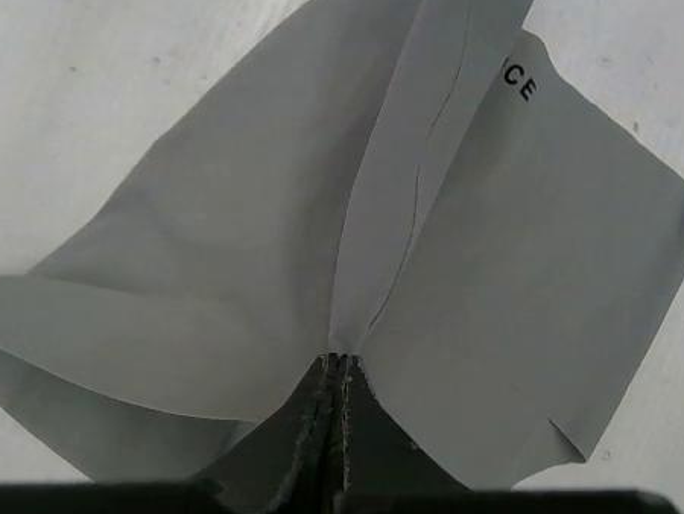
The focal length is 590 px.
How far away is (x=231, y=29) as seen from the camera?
217 millimetres

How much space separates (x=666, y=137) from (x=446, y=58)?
0.13 meters

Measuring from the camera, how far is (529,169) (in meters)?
0.22

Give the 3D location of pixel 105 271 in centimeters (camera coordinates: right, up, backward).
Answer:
(-7.7, -0.5, -19.6)

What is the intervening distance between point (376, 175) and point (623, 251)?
0.13 metres

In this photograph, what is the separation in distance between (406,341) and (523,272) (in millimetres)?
53

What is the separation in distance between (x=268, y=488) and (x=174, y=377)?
0.390 ft

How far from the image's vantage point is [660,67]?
9.38 inches

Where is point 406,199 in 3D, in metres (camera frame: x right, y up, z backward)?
(0.017, 0.015, -0.157)

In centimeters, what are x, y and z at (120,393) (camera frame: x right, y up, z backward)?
(-6.7, -4.1, -18.2)

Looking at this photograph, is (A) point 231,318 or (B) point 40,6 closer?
(A) point 231,318

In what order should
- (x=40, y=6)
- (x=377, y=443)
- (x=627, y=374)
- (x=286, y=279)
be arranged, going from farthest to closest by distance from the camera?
(x=627, y=374) → (x=40, y=6) → (x=286, y=279) → (x=377, y=443)

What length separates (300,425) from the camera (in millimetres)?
97

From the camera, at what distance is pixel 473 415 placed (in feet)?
0.73

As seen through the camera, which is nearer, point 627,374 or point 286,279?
point 286,279

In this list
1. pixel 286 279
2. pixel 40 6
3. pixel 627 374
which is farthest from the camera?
pixel 627 374

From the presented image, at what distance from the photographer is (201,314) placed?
187mm

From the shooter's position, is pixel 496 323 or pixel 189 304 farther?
pixel 496 323

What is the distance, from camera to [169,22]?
0.702 feet

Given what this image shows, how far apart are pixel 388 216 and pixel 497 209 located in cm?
8.1

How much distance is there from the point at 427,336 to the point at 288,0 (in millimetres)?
134

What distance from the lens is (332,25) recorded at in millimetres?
202

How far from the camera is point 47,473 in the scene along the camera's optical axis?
20.7 centimetres
